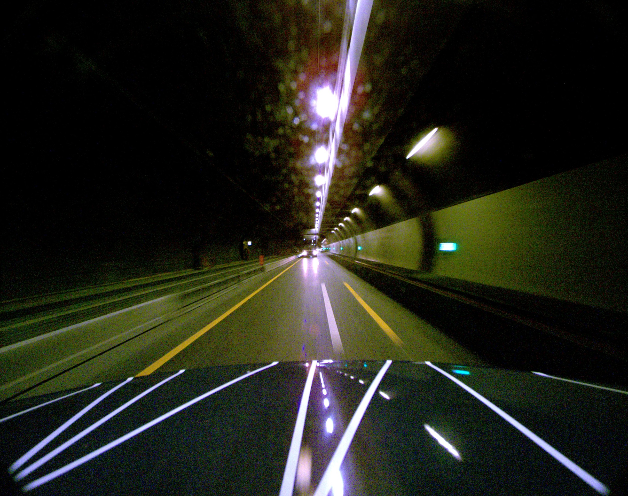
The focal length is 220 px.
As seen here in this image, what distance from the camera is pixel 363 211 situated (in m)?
20.5

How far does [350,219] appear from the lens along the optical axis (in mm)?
26803

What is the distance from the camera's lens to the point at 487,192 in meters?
7.05

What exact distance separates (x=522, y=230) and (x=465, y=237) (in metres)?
2.39

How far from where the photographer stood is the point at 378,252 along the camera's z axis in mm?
20495

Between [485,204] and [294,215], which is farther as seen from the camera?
[294,215]

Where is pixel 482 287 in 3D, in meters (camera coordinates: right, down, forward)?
(5.72, 1.26, 7.56)

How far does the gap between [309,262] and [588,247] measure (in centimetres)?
2223

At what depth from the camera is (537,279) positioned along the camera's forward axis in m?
5.79

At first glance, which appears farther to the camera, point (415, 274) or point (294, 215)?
point (294, 215)

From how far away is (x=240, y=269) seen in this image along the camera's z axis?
19.2 meters

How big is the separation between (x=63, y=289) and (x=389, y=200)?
16775 millimetres

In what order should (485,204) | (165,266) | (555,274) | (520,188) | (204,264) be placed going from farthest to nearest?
1. (204,264)
2. (165,266)
3. (485,204)
4. (520,188)
5. (555,274)

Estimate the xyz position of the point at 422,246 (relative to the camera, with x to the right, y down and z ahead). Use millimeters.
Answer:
(5936, -209, 12193)

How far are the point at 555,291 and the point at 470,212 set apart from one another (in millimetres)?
3691

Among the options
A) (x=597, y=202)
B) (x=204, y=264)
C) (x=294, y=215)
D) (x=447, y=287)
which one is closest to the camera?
(x=597, y=202)

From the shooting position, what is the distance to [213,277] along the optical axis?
47.7 feet

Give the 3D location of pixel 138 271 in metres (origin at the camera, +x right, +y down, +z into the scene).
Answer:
(-10.78, 1.29, 13.43)

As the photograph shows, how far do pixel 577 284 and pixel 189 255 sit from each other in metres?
21.8

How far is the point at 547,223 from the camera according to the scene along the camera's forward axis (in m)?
5.56

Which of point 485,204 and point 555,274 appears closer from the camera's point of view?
point 555,274

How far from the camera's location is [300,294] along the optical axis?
8027mm

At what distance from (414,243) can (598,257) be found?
8.52 meters
